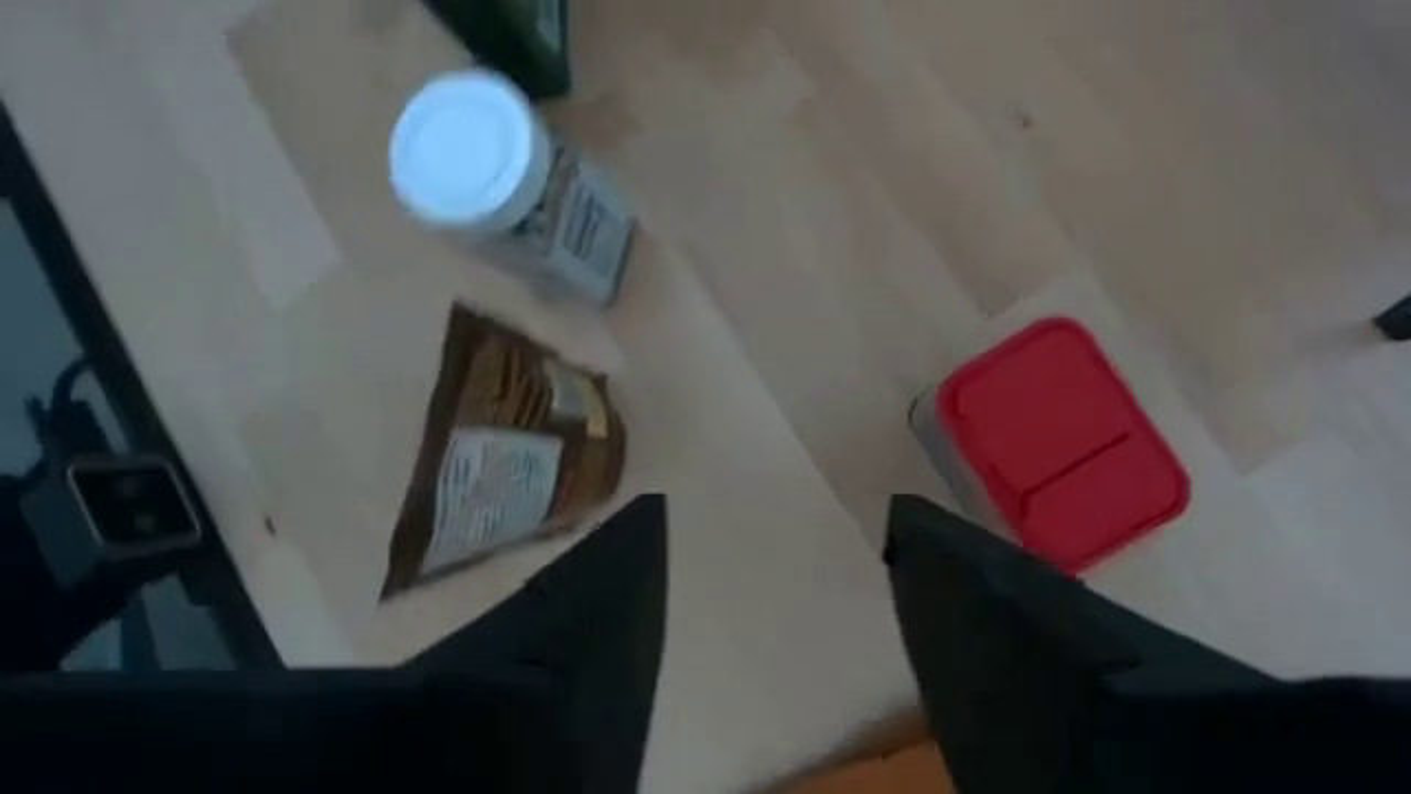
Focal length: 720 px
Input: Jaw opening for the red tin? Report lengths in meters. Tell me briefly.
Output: About 0.050 m across.
